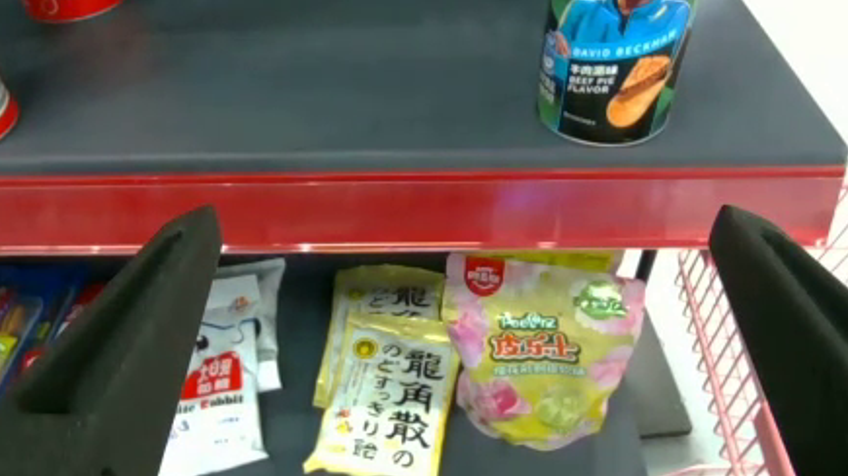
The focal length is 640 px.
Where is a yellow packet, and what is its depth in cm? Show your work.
Location: (398, 377)
Opposite edges: (337, 389), (448, 410)
Span in pixels = sqrt((448 - 337)**2 + (410 - 389)**2) = 113 px
Actual span ~ 12.2 cm
Distance = focal length * actual span / span in pixels = 640 * 12.2 / 113 = 69.1 cm
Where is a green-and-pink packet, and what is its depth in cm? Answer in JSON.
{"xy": [542, 348], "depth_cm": 60.7}
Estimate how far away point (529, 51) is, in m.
0.378
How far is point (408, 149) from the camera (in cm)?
30.9
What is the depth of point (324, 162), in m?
0.306
